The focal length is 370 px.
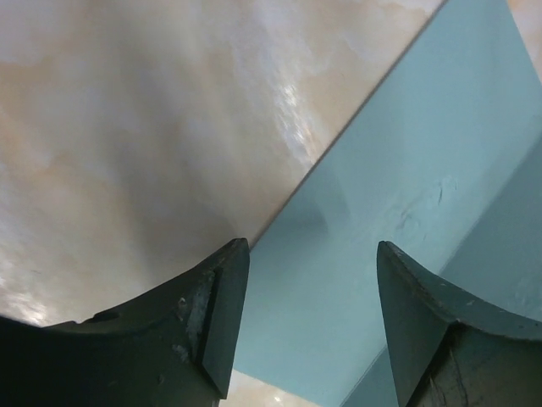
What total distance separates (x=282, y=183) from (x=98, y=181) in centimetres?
6.7

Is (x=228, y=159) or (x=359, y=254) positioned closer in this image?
(x=228, y=159)

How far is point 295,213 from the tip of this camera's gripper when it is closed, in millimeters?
19

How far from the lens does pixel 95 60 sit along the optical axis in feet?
0.39

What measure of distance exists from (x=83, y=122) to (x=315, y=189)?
8.9 centimetres

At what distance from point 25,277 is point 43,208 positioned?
0.97 inches

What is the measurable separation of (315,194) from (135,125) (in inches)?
2.99

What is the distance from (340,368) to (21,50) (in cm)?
19.4

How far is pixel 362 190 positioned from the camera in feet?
0.55

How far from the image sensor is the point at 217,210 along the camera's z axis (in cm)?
14.6

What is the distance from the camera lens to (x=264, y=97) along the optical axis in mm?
140

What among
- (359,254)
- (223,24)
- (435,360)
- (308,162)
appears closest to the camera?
(435,360)

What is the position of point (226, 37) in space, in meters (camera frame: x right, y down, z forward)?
(-0.015, -0.057, 0.129)

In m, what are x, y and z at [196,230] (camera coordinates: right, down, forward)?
(-0.028, 0.010, 0.145)

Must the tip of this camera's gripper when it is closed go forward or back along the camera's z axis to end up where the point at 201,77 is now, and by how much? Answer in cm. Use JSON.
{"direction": "back", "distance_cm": 1.8}

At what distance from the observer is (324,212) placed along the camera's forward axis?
0.16 m

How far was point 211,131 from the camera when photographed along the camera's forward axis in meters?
0.14

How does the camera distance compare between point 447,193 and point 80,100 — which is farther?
point 447,193

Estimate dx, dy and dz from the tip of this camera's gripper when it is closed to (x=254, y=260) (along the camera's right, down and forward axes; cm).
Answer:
(-2.2, 0.5, 1.0)

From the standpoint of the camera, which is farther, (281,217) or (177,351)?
(281,217)

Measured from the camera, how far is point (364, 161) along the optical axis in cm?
16.4

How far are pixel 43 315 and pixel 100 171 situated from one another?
5.4 cm

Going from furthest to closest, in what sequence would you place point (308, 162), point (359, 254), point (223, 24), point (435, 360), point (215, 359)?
1. point (359, 254)
2. point (308, 162)
3. point (223, 24)
4. point (215, 359)
5. point (435, 360)

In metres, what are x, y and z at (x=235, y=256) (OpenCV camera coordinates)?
(-0.012, 0.018, 0.128)

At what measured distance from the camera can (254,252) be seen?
0.515 ft

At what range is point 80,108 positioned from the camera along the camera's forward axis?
0.12 m

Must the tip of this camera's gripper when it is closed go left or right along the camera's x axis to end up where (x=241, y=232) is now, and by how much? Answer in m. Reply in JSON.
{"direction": "left", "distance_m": 0.027}
